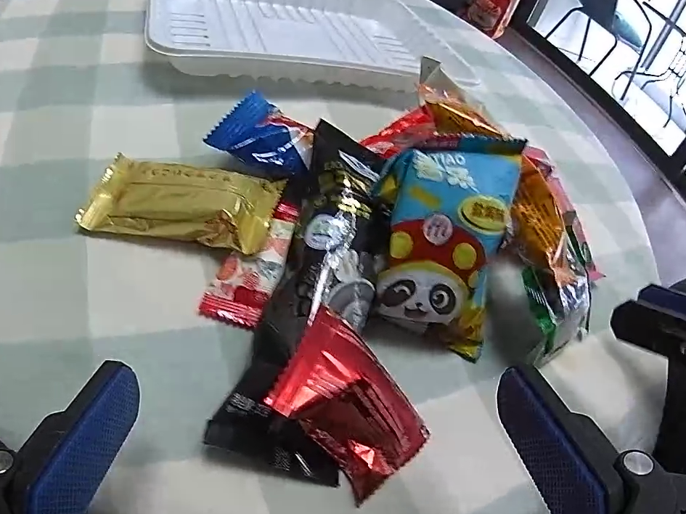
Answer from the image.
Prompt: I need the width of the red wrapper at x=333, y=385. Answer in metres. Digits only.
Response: 0.036

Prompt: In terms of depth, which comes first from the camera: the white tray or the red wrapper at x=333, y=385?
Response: red wrapper

